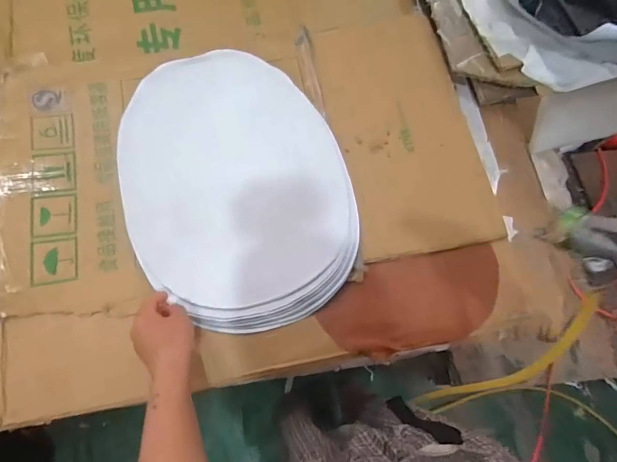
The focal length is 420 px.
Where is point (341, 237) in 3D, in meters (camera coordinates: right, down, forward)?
(0.049, 0.010, 0.638)

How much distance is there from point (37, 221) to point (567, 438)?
147.2 centimetres

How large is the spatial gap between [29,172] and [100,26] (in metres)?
0.326

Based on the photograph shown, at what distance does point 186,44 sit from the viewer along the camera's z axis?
2.584 feet

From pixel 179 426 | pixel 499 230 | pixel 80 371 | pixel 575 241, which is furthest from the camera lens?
pixel 499 230

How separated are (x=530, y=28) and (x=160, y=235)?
0.682 metres

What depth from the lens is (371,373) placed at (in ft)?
4.244

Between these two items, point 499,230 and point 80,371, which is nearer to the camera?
point 80,371

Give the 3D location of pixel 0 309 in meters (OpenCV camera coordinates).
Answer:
(-0.446, 0.114, 0.580)

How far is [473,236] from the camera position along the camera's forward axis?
0.680m

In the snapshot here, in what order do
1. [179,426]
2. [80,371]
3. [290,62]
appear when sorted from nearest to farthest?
[179,426]
[80,371]
[290,62]

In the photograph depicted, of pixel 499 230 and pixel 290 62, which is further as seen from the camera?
pixel 290 62

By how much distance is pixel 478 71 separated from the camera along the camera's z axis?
0.725 m

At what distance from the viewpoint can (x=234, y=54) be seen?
70.6 cm

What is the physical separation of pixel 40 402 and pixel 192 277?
26.9 centimetres

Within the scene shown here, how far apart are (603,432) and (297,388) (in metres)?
0.915

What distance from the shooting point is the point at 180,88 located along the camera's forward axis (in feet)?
2.236

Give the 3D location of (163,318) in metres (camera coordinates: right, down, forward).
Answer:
(-0.183, 0.110, 0.513)

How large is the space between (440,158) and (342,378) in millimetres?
814

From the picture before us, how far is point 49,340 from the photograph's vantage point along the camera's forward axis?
0.585m

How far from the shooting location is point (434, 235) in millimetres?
692

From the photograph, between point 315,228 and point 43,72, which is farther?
point 43,72

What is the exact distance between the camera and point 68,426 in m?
1.186
